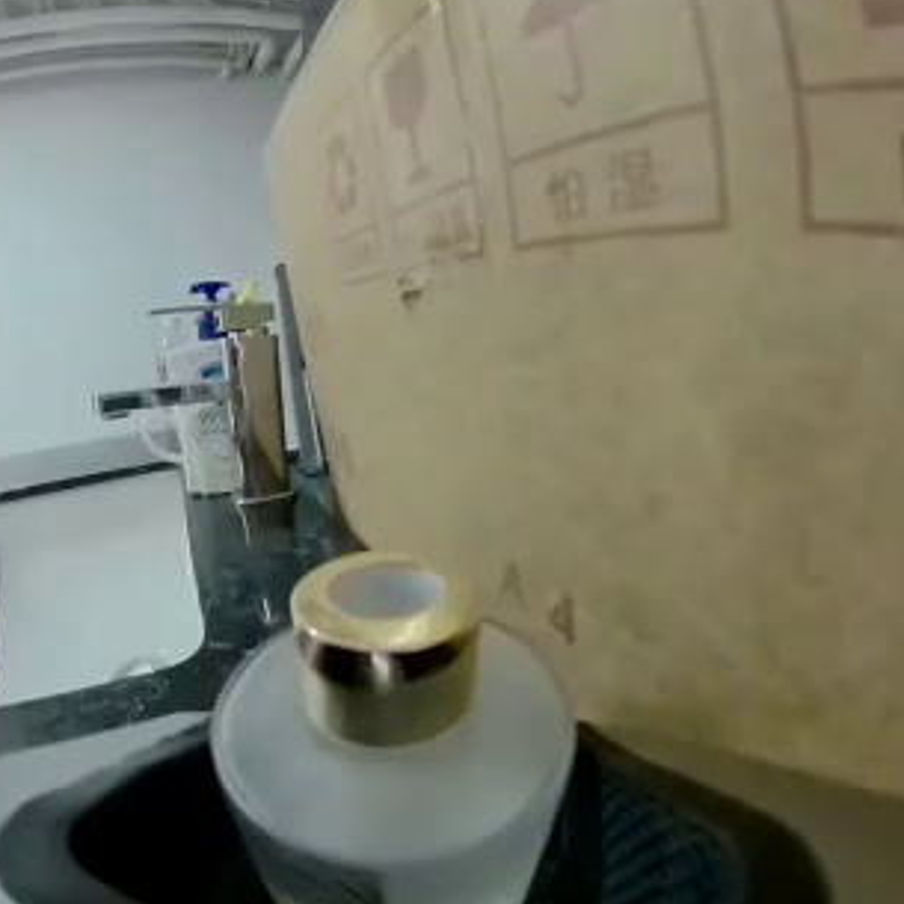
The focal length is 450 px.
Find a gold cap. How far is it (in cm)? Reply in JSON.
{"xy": [383, 626], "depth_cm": 6.5}
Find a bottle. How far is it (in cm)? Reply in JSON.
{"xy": [392, 748], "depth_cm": 6.7}
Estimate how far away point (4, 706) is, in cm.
16.5
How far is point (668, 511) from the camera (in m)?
0.08
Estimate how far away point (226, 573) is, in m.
0.29
